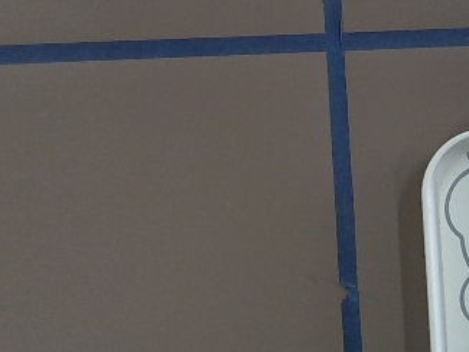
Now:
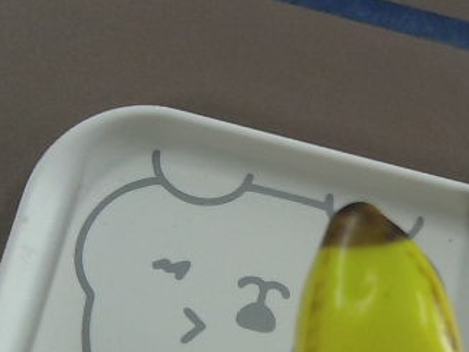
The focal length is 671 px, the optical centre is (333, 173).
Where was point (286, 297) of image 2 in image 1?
out of view
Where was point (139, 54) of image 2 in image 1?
[438, 100]
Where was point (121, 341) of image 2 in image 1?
out of view
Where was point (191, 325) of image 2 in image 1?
out of view
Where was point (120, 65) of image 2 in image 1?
[430, 110]
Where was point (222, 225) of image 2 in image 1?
out of view
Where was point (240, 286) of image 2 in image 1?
out of view
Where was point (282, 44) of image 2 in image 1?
out of view
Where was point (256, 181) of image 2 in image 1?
out of view
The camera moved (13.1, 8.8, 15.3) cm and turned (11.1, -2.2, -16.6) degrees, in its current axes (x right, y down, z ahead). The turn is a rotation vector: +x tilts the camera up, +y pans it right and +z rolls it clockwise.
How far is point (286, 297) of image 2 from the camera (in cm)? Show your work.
Match in image 1: out of view, so can't triangulate
Depth: about 20.2 cm
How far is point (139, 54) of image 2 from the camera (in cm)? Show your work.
Match in image 1: (438, 100)
Lens distortion: small
Without the rotation = (438, 100) rotated by (-11.1, 2.2, 16.6) degrees = (462, 266)
Parallax in x = 462 - 139 = 323 px
Pixels from centre = 462 - 333 = 129 px
Depth = (focal length * move right - pixels from centre * move ahead) / parallax = (671 * 13.1 - 129 * 15.3) / 323 = (8790.1 - 1973.7) / 323 = 6816.4 / 323 = 21.1 cm
